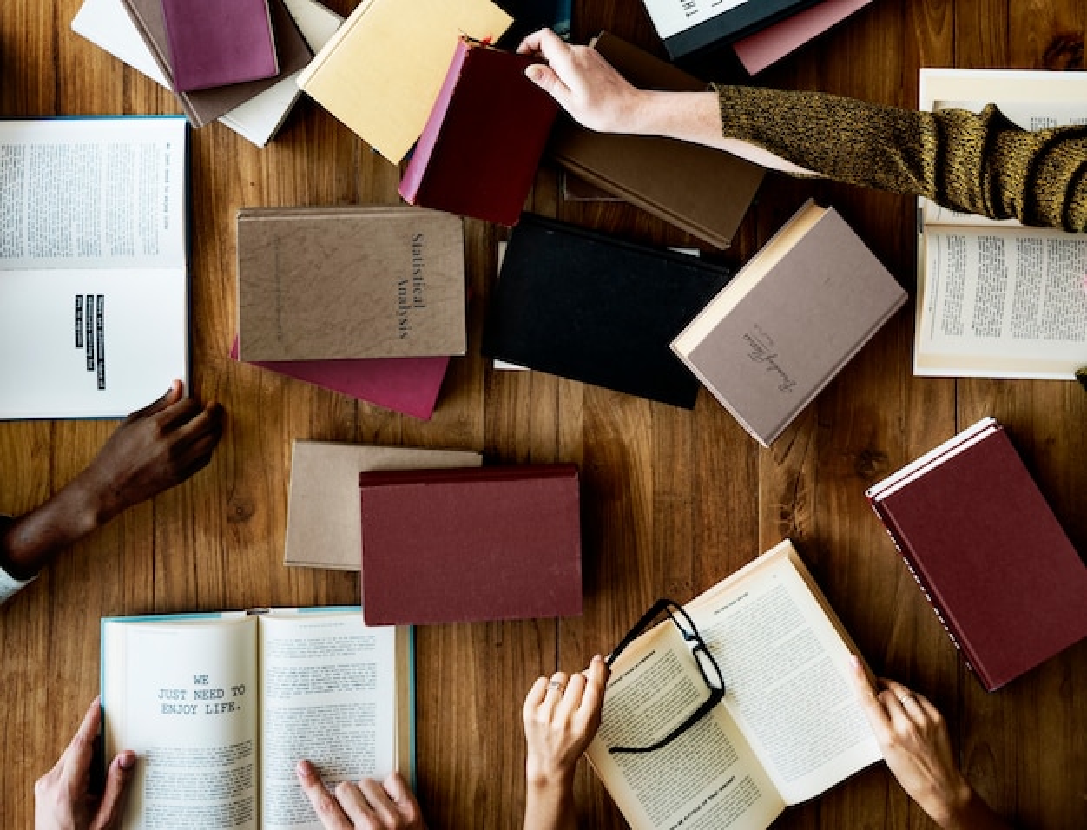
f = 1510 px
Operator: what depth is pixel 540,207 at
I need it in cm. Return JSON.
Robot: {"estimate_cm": 149.2}
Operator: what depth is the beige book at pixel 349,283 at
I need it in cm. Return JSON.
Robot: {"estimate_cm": 141.7}
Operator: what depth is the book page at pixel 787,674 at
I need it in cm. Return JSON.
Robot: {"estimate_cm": 149.3}
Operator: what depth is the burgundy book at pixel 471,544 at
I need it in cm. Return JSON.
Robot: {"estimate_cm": 144.7}
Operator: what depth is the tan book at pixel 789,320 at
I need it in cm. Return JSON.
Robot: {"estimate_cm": 143.4}
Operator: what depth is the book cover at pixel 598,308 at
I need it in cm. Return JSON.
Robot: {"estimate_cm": 146.8}
